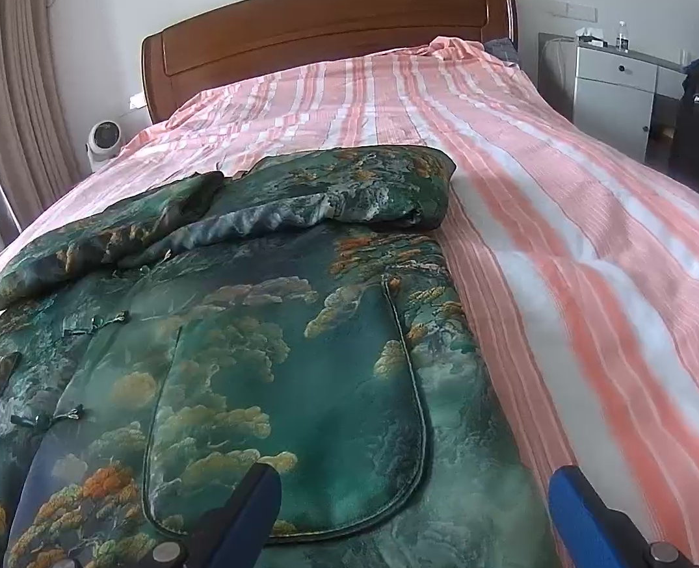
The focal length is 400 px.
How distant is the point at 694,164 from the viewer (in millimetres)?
1089

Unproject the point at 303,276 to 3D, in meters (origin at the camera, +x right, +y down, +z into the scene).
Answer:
(-0.028, -0.005, 0.254)

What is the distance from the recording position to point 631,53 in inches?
50.68

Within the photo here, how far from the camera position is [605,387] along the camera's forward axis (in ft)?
0.585

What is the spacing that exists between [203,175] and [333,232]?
0.740 feet

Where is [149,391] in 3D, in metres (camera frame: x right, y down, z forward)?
(-0.109, 0.052, 0.193)

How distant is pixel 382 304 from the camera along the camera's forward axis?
0.694 feet

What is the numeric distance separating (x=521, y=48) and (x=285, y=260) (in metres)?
2.020

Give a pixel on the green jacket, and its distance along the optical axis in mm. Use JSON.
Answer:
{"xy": [290, 383], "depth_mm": 181}

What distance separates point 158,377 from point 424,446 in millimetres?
147

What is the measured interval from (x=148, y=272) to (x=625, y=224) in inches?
17.83

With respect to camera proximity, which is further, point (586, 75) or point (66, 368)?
point (586, 75)

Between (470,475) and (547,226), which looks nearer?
(470,475)

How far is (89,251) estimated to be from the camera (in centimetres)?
36.2

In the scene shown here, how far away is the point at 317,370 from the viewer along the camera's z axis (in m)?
0.185

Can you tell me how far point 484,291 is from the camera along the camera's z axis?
0.259 meters

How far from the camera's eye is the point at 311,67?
1.547m

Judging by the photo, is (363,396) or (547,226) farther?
(547,226)
